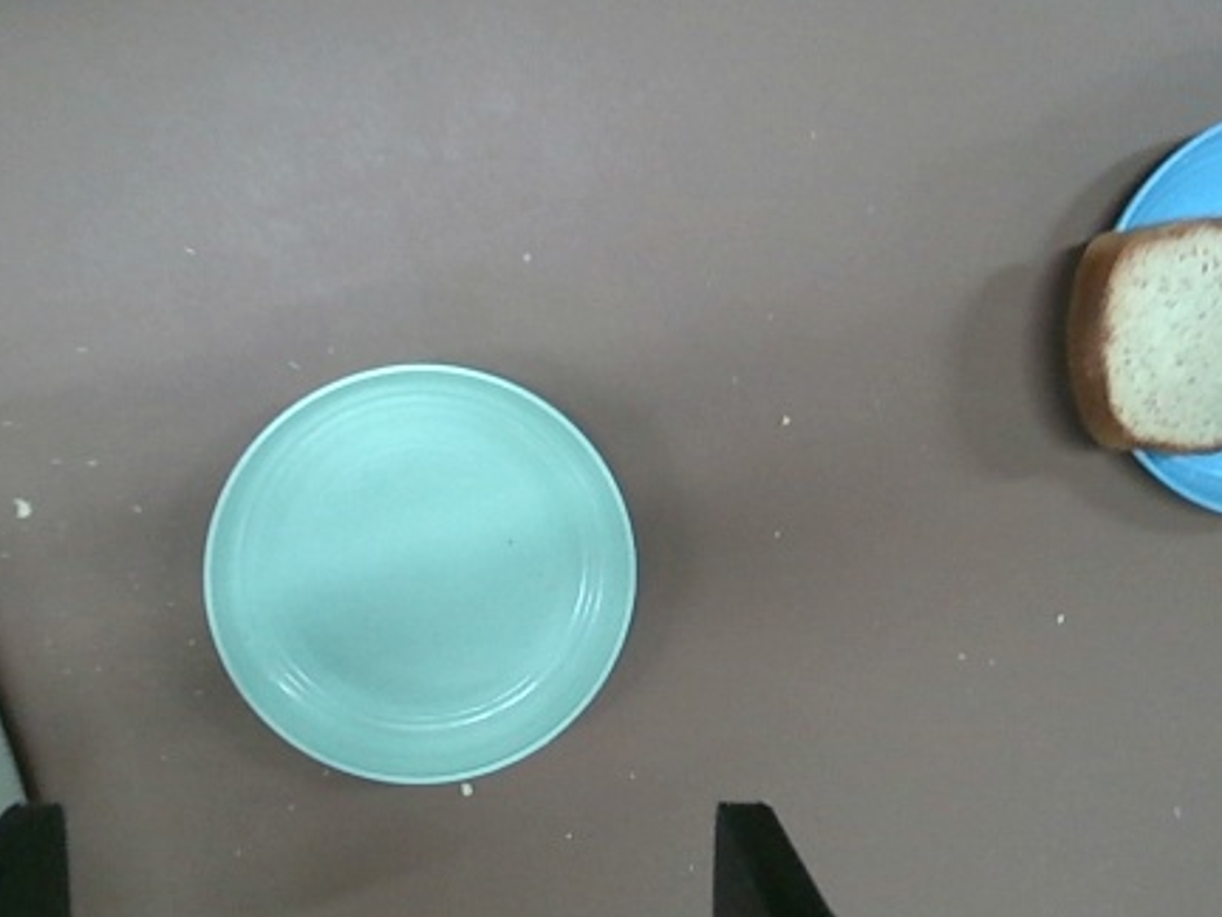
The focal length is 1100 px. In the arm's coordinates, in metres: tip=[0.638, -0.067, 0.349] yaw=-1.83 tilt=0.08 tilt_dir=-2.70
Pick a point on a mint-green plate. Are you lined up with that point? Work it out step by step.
Mint-green plate: pixel (420, 556)
Going straight down, the gripper lands at: (403, 435)
Error right in the image ≈ 0.006 m
Error up in the image ≈ -0.058 m
Image right, in the arm's axes = (cos(yaw), sin(yaw)) = (cos(-1.83), sin(-1.83)) = (-0.256, -0.967)
Image up, in the arm's axes = (-sin(yaw), cos(yaw)) = (0.967, -0.256)
Move = error right × image right + error up × image up = 0.006 × (-0.256, -0.967) + (-0.058) × (0.967, -0.256) = (-0.058, 0.009) m
Target = tip + move = (0.638, -0.067) + (-0.058, 0.009) = (0.580, -0.058) m
Length of the move = √((-0.058)² + 0.009²) = 0.059 m
Lined up (within 0.02 m)? 0.059 ≥ 0.02, so no
